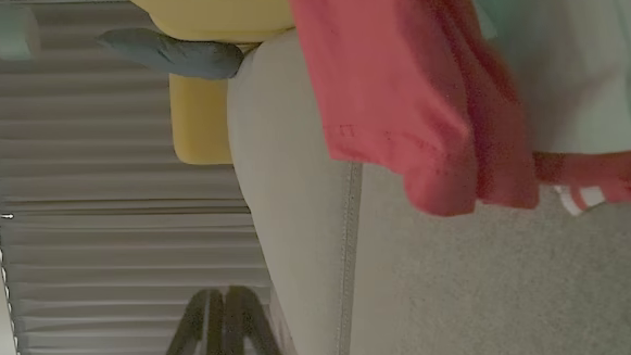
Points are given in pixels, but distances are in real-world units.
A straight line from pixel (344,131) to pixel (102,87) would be 374 cm long.
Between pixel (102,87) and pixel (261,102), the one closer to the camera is pixel (261,102).
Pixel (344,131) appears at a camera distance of 25 cm.
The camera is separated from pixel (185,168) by 384 cm.
